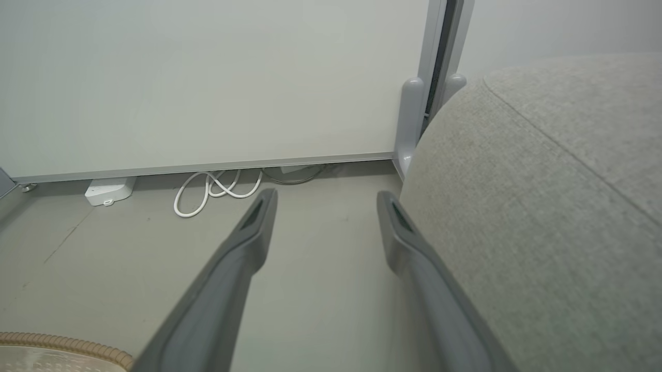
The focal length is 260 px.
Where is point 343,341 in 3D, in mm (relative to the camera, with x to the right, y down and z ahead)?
(20, 225, 357)

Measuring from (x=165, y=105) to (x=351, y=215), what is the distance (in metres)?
0.422

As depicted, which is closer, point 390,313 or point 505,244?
point 505,244

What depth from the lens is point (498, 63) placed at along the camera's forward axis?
458 mm

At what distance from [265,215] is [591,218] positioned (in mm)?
129

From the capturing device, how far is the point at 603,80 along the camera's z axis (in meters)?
0.142

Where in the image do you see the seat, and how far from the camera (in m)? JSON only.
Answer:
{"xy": [543, 206], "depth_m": 0.116}

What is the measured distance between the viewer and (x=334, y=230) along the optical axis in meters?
0.511

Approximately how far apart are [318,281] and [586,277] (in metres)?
0.379

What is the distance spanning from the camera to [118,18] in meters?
0.376

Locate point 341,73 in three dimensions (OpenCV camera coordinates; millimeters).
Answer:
(21, -199, 451)

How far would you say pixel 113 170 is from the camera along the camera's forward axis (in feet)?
1.835

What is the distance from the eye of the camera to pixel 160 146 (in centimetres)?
52.8

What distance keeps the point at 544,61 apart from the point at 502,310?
8.05 inches

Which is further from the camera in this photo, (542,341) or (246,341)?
(246,341)

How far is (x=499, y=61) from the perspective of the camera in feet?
1.500

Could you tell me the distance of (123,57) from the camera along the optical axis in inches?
16.24

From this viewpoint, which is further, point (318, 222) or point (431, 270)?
point (318, 222)
